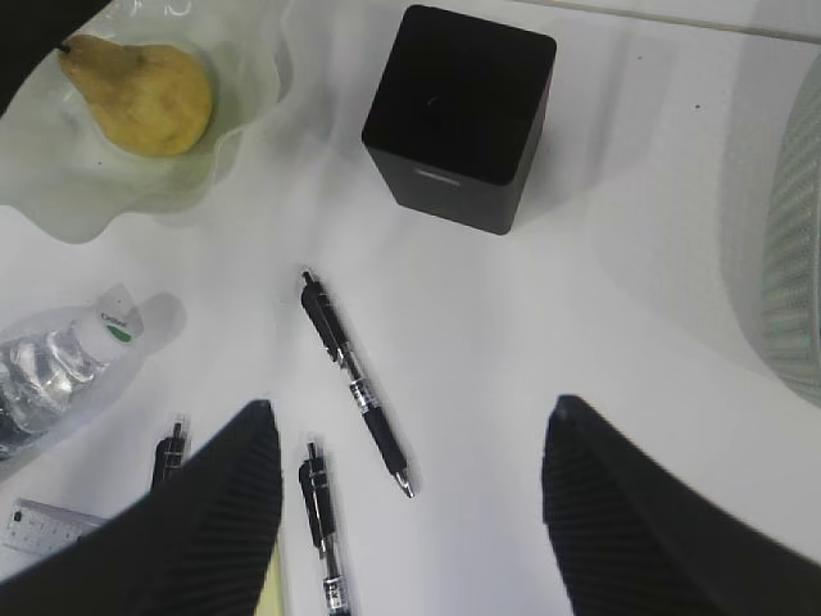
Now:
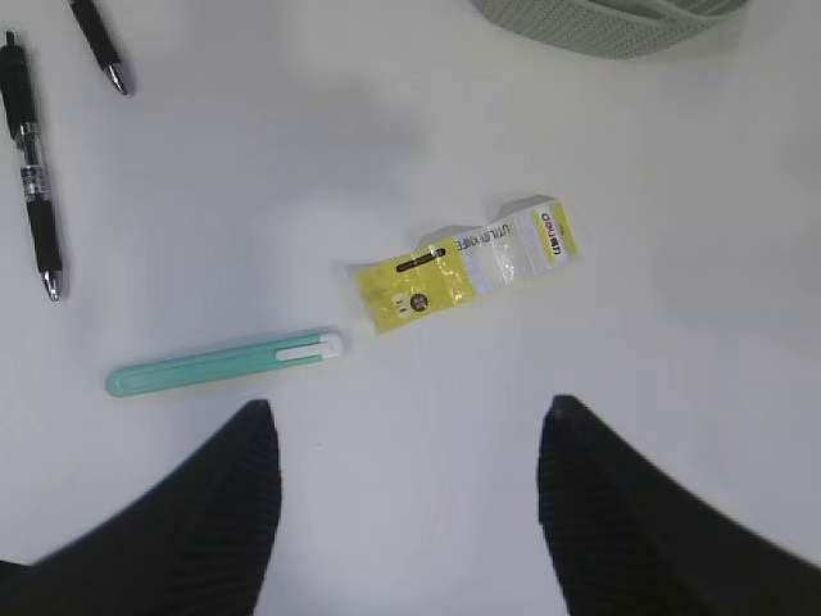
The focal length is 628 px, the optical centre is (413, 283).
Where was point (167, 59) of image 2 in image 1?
[447, 454]
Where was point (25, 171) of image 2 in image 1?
[327, 584]
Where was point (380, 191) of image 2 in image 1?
hidden
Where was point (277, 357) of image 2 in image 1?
out of view
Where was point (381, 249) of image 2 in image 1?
out of view
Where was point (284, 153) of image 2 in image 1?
hidden
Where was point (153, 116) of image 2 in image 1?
[436, 513]
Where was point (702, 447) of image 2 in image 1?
out of view
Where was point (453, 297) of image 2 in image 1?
out of view
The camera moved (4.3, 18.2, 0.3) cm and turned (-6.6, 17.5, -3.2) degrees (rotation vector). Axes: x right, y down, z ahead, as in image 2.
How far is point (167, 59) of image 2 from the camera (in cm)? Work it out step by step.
Match in image 1: (447, 454)
Lens distortion: small
With the camera's turn undone = (447, 454) rotated by (6.6, -17.5, 3.2) degrees = (245, 378)
Shift in y = 378 - 59 = 319 px
Pixels from centre = 378 - 283 = 95 px
Depth = (focal length · move down - pixels from centre · move ahead) / shift = (628 · 18.2 - 95 · 0.3) / 319 = (11429.6 - 28.5) / 319 = 11401.1 / 319 = 35.7 cm
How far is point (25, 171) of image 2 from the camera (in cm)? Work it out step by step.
Match in image 1: (327, 584)
Lens distortion: small
With the camera's turn undone = (327, 584) rotated by (6.6, -17.5, 3.2) degrees = (110, 512)
Shift in y = 512 - 171 = 341 px
Pixels from centre = 512 - 283 = 229 px
Depth = (focal length · move down - pixels from centre · move ahead) / shift = (628 · 18.2 - 229 · 0.3) / 341 = (11429.6 - 68.7) / 341 = 11360.9 / 341 = 33.3 cm
